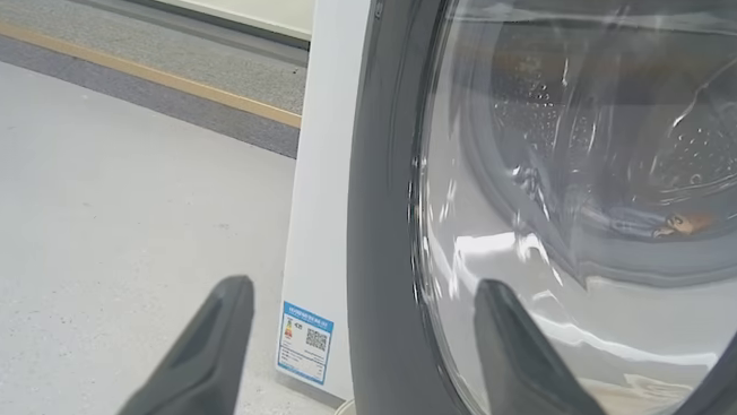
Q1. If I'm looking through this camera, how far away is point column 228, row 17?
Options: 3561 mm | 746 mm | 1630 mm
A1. 1630 mm

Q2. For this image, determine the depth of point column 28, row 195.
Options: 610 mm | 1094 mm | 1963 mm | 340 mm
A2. 1094 mm

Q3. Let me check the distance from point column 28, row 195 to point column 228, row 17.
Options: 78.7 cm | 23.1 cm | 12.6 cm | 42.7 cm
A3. 78.7 cm

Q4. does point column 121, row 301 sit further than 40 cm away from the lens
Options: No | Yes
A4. Yes

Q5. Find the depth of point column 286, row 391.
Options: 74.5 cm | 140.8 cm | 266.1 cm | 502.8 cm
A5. 74.5 cm

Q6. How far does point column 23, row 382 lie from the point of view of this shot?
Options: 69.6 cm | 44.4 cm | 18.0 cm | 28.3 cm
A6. 69.6 cm

